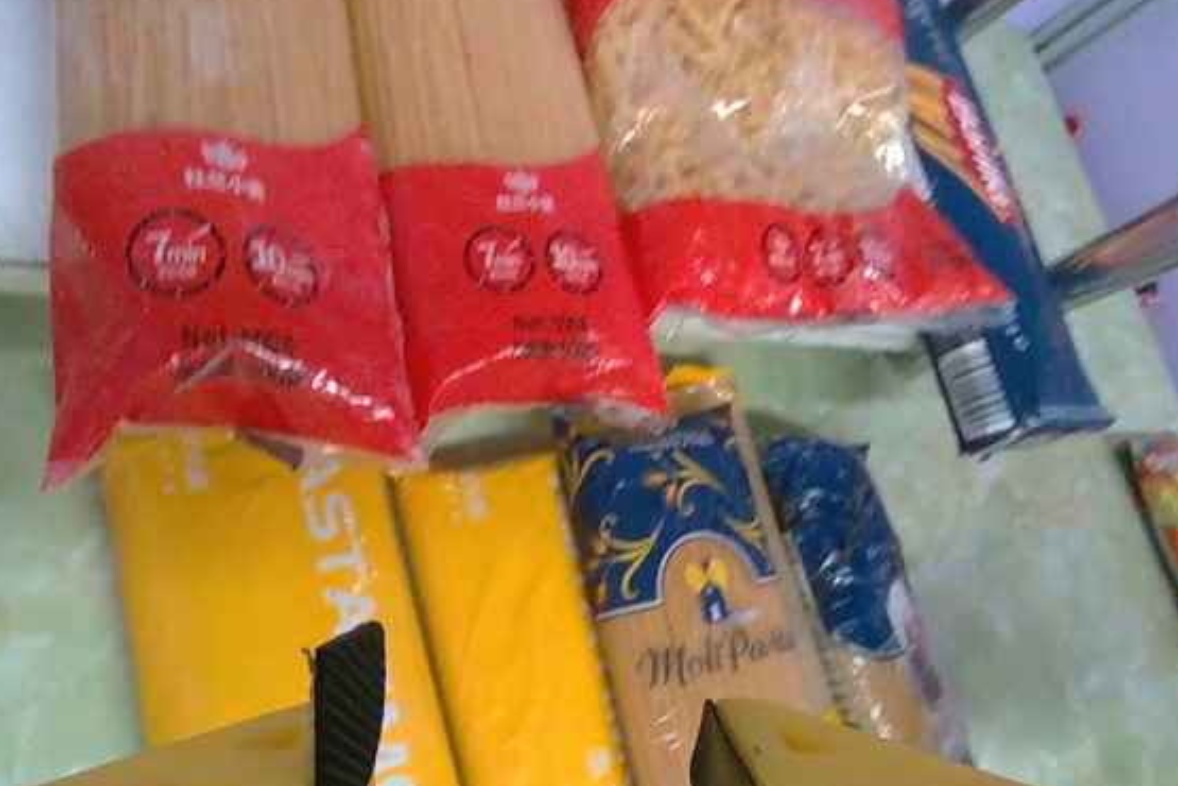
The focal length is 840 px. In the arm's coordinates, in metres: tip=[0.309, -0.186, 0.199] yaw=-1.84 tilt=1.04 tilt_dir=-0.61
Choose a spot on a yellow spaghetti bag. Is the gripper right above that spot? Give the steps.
Yellow spaghetti bag: pixel (510, 682)
Going straight down, the gripper lands at: (225, 757)
Gap right in the picture: about 0.082 m
Gap up in the picture: about 0.026 m
Picture right, in the arm's axes = (cos(yaw), sin(yaw)) = (cos(-1.84), sin(-1.84)) = (-0.266, -0.964)
Picture up, in the arm's axes = (-sin(yaw), cos(yaw)) = (0.964, -0.266)
Move = gap right * picture right + gap up * picture up = 0.082 * (-0.266, -0.964) + 0.026 * (0.964, -0.266) = (0.003, -0.086) m
Goal = tip + move = (0.309, -0.186) + (0.003, -0.086) = (0.312, -0.272) m
Length of the move = sqrt(0.003^2 + (-0.086)^2) = 0.086 m
Lined up (within 0.02 m)? 0.086 >= 0.02, so no
